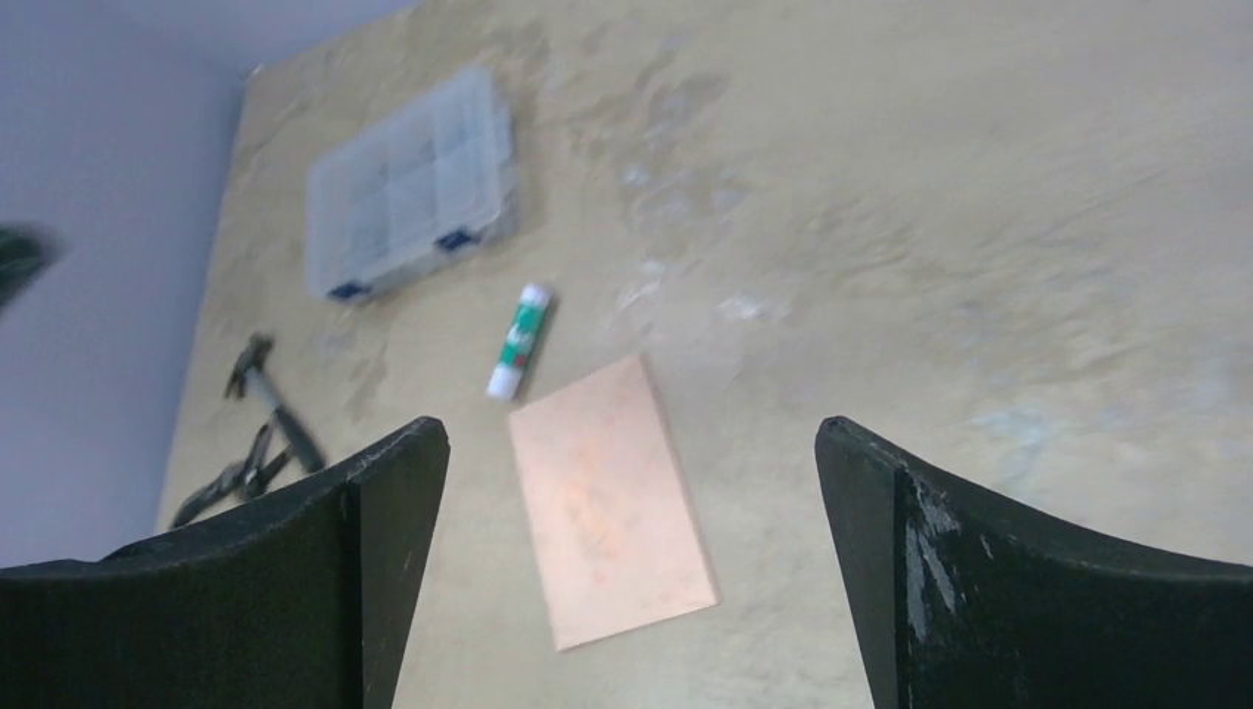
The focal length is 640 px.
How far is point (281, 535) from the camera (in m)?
0.080
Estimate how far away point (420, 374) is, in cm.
51.1
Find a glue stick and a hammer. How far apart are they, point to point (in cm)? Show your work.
Glue stick: pixel (532, 303), depth ≈ 45.0 cm
Hammer: pixel (246, 375), depth ≈ 60.8 cm
Difference in the image plane ≈ 30.6 cm
Depth difference = 60.8 - 45.0 = 15.8 cm
Straight-line distance = √(difference in the image plane² + depth difference²) = √(30.6² + 15.8²) = 34.4 cm
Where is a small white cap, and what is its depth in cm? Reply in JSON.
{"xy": [507, 377], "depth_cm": 44.9}
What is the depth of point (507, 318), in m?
0.480
